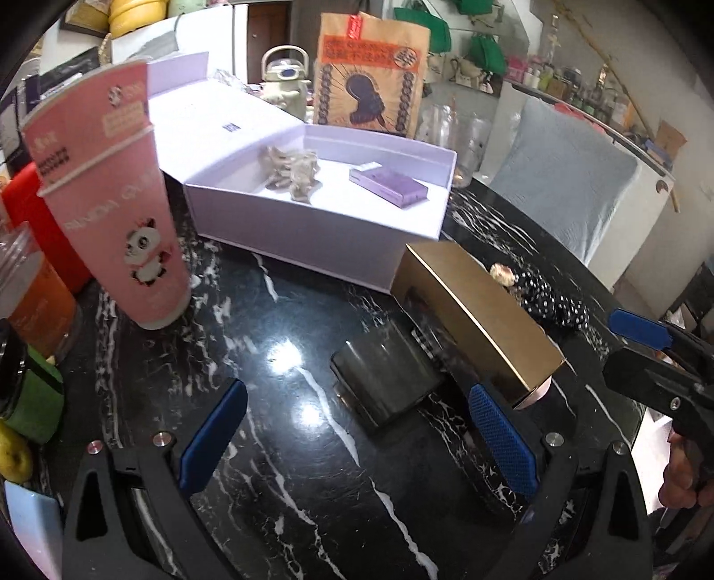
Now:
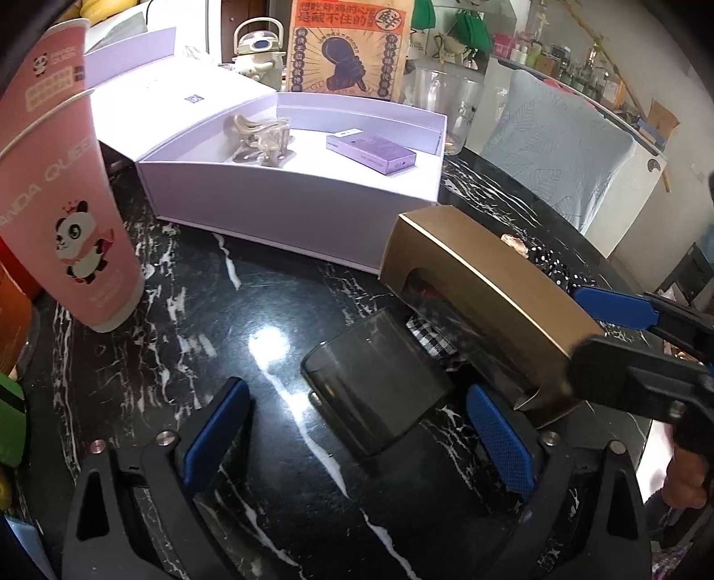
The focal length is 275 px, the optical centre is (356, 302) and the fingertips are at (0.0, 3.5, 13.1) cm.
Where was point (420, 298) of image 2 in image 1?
[420, 316]
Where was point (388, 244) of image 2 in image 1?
[397, 269]
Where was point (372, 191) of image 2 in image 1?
[383, 227]
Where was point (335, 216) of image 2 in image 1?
[357, 248]
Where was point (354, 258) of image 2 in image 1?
[371, 281]
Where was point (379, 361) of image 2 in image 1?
[390, 361]
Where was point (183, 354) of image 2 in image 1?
[229, 350]
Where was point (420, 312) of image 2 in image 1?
[420, 327]
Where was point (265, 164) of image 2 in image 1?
[296, 194]
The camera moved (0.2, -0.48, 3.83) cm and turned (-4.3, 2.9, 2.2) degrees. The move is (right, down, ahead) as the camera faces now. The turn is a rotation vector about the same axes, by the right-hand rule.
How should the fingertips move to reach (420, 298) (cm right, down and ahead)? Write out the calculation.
In image 1: (420, 316)
Lens distortion: too large to triangulate
Depth by eye: about 11.1 cm
Right of the camera = (x - centre x) * depth / focal length = (420 - 356) * 11.1 / 275 = 2.6 cm
Down from the camera = (y - centre y) * depth / focal length = (298 - 302) * 11.1 / 275 = -0.2 cm
From the fingertips = (right, down, depth) - fingertips = (2.6, -0.2, 11.1) - (0.0, 3.5, 13.1) = (2.6, -3.7, -2.0) cm
Between the fingers? no
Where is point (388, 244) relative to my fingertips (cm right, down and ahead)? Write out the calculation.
In image 1: (397, 269)
Lens distortion: small
With the camera's turn undone = (397, 269) rotated by (4.3, -2.9, -2.2) degrees = (382, 247)
Disparity in x = 382 - 388 = -6 px, too small to triangulate
Depth by eye: about 11.5 cm
Right of the camera = (x - centre x) * depth / focal length = (388 - 356) * 11.5 / 275 = 1.3 cm
Down from the camera = (y - centre y) * depth / focal length = (244 - 302) * 11.5 / 275 = -2.4 cm
From the fingertips = (right, down, depth) - fingertips = (1.3, -2.4, 11.5) - (0.0, 3.5, 13.1) = (1.3, -5.9, -1.6) cm
Between the fingers? no
